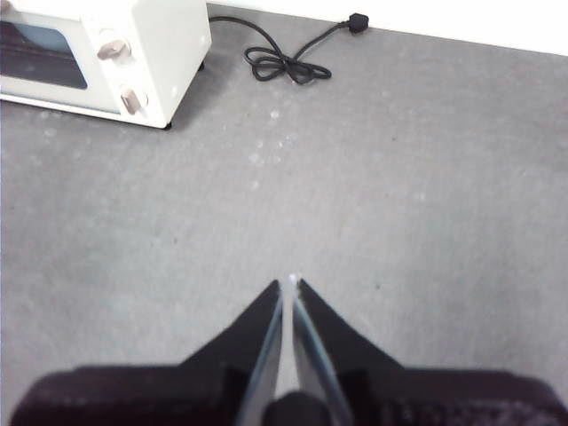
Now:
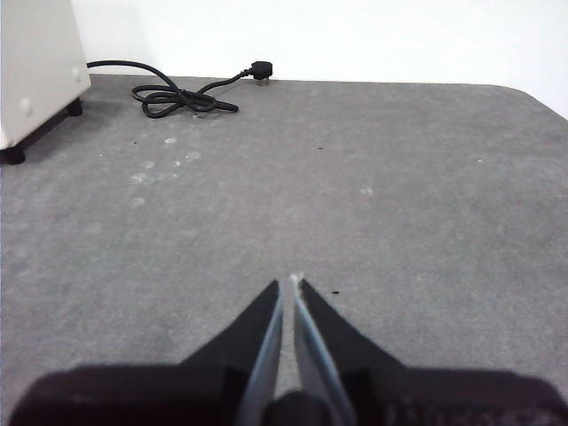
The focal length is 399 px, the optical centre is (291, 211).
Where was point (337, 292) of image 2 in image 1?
[379, 287]
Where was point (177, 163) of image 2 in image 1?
[280, 145]
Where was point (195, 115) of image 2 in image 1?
[294, 81]
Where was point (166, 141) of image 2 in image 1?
[271, 115]
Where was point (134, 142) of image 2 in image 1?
[247, 114]
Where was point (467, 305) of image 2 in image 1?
[458, 311]
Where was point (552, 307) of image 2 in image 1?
[514, 322]
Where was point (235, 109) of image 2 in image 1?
[328, 75]
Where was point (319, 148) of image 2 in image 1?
[393, 139]
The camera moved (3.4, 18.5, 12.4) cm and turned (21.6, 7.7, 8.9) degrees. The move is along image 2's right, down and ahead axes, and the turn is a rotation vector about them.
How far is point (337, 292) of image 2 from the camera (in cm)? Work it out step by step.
In image 1: (379, 287)
Lens distortion: small
Without the rotation = (379, 287) rotated by (-21.6, -7.7, -8.9) degrees = (357, 446)
Disparity in y = 446 - 292 = 154 px
Pixels from centre = 446 - 211 = 235 px
Depth = (focal length * move down - pixels from centre * move ahead) / disparity = (399 * 18.5 - 235 * 12.4) / 154 = (7381.5 - 2914) / 154 = 4467.5 / 154 = 29.0 cm
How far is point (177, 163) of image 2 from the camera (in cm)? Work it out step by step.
In image 1: (280, 145)
Lens distortion: small
Without the rotation = (280, 145) rotated by (-21.6, -7.7, -8.9) degrees = (227, 304)
Disparity in y = 304 - 163 = 141 px
Pixels from centre = 304 - 211 = 93 px
Depth = (focal length * move down - pixels from centre * move ahead) / disparity = (399 * 18.5 - 93 * 12.4) / 141 = (7381.5 - 1153.2) / 141 = 6228.3 / 141 = 44.2 cm
